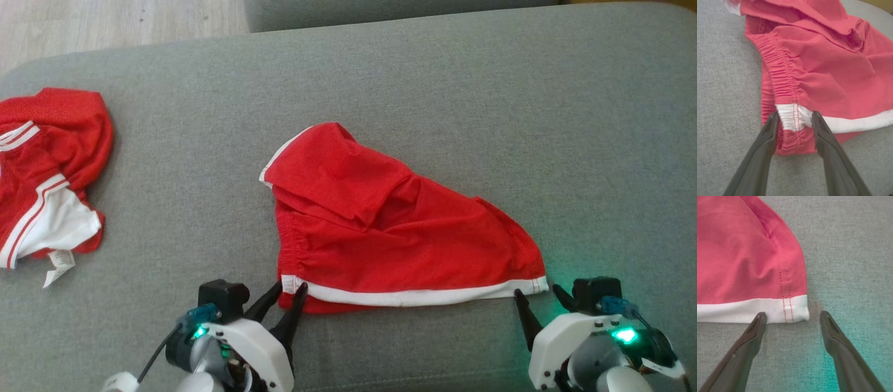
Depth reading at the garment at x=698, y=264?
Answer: 105 millimetres
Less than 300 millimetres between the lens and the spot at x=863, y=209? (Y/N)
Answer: Y
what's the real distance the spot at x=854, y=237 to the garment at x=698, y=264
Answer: 133 millimetres
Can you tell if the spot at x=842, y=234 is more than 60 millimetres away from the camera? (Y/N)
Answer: Y
